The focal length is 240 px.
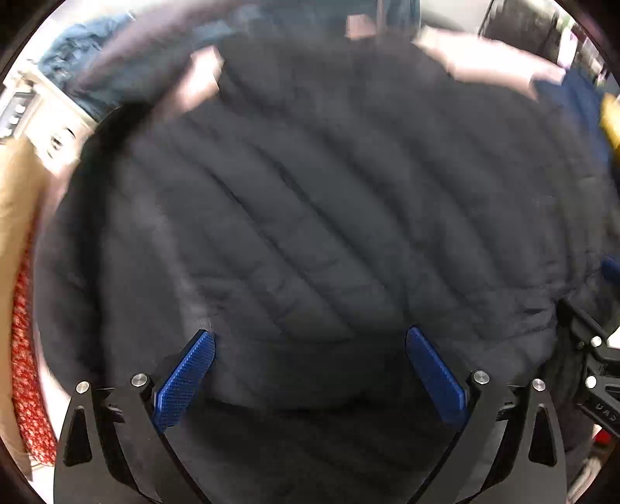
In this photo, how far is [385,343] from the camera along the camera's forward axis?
11.3 centimetres

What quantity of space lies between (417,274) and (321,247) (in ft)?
0.170

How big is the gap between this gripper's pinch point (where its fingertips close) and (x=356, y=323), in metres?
0.029

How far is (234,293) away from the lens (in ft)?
0.392

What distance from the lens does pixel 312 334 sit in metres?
0.114

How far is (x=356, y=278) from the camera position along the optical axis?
4.50 inches

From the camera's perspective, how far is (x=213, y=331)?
11.8cm

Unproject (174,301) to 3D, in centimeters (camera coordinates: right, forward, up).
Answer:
(-7.8, 12.1, -2.4)

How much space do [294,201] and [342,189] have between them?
0.026 m

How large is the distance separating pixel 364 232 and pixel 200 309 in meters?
0.096

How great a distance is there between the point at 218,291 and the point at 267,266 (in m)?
0.030

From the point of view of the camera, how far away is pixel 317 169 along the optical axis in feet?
0.395

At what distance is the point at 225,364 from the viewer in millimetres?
115

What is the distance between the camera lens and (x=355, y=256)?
0.116 meters

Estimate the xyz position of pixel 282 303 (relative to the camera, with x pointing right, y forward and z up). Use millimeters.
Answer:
(-14, 115, -22)

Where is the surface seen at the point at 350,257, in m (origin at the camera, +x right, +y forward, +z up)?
(0.020, 0.116, 0.001)

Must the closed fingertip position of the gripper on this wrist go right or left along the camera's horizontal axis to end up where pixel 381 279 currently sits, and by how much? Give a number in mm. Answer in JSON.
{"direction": "right", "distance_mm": 36}

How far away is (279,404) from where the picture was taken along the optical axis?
0.111m

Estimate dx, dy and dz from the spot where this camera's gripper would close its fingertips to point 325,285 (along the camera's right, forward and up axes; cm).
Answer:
(0.8, -1.6, 2.2)

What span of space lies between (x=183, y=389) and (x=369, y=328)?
91 millimetres

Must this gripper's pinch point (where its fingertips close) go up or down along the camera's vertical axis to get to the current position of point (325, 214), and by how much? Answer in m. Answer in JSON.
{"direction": "up", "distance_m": 0.057}

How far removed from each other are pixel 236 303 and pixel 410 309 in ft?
0.295
